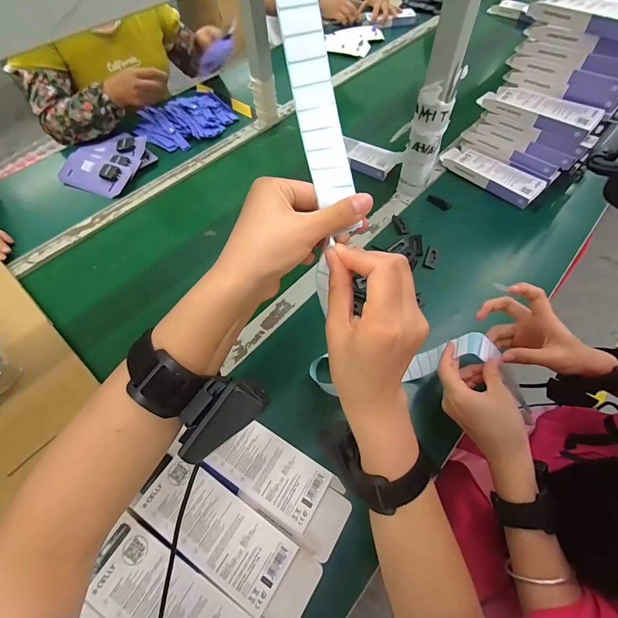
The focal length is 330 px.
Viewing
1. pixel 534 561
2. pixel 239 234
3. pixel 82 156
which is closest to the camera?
pixel 239 234

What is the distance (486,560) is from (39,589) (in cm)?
45.2

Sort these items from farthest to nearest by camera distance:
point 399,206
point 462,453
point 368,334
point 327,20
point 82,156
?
point 327,20 > point 82,156 > point 399,206 > point 462,453 > point 368,334

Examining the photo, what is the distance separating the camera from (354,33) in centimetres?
111.8

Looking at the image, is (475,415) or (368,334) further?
(475,415)

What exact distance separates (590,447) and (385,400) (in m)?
0.38

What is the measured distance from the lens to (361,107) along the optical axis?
1.53 m

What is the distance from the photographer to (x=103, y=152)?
0.79 m

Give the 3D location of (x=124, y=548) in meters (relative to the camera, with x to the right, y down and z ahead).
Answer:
(-0.189, 0.245, 0.338)

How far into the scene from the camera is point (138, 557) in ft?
1.10

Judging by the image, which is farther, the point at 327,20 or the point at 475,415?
the point at 327,20

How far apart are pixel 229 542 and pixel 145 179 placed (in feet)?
2.42

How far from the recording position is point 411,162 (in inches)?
25.31

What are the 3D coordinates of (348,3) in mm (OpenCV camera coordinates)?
(135, -1052, 1135)

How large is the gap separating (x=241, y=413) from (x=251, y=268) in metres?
0.10

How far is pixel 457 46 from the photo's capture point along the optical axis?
471mm

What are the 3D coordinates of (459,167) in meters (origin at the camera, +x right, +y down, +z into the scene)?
(0.321, -0.302, 0.702)

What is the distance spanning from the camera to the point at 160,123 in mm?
841

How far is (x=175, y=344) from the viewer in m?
0.21

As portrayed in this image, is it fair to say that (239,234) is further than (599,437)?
No

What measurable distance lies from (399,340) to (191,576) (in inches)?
13.06

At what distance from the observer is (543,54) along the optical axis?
0.61m

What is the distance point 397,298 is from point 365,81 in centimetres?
160.9
